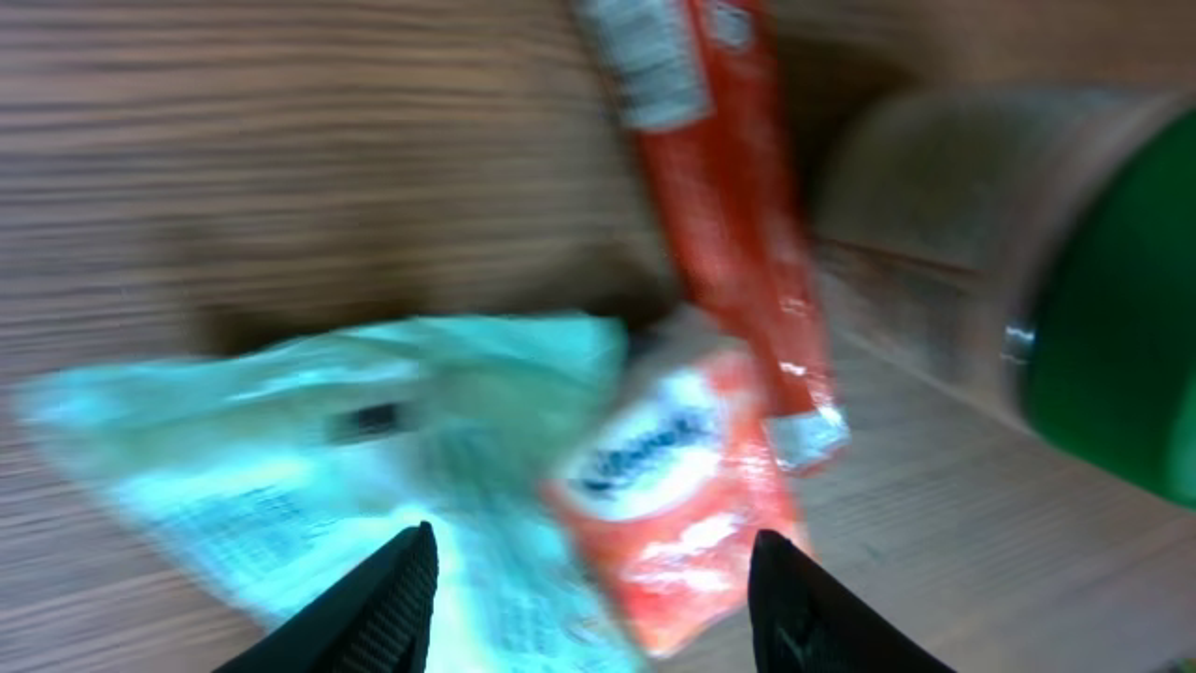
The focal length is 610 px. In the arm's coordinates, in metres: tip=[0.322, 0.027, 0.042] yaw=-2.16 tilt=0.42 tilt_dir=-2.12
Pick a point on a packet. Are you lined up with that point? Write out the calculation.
Packet: pixel (666, 488)
Where the gripper would land: (523, 443)
Offset right in the picture: about 0.027 m
Offset up in the picture: about -0.011 m
Picture right, in the arm's axes = (cos(yaw), sin(yaw)) = (cos(-2.16), sin(-2.16)) = (-0.556, -0.831)
Picture up, in the arm's axes = (-sin(yaw), cos(yaw)) = (0.831, -0.556)
Move = offset right * picture right + offset up * picture up = 0.027 * (-0.556, -0.831) + (-0.011) * (0.831, -0.556) = (-0.024, -0.016) m
New position = tip + move = (0.322, 0.027) + (-0.024, -0.016) = (0.298, 0.011) m
Length of the move = sqrt((-0.024)^2 + (-0.016)^2) = 0.029 m
Lined up (within 0.02 m)? 0.029 >= 0.02, so no
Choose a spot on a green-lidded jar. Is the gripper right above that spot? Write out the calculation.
Green-lidded jar: pixel (1006, 202)
Where the gripper would land: (523, 443)
Offset right in the picture: about 0.074 m
Offset up in the picture: about 0.051 m
Picture right, in the arm's axes = (cos(yaw), sin(yaw)) = (cos(-2.16), sin(-2.16)) = (-0.556, -0.831)
Picture up, in the arm's axes = (-sin(yaw), cos(yaw)) = (0.831, -0.556)
Move = offset right * picture right + offset up * picture up = 0.074 * (-0.556, -0.831) + 0.051 * (0.831, -0.556) = (0.001, -0.090) m
New position = tip + move = (0.322, 0.027) + (0.001, -0.090) = (0.323, -0.063) m
Length of the move = sqrt(0.001^2 + (-0.090)^2) = 0.090 m
Lined up (within 0.02 m)? 0.090 >= 0.02, so no
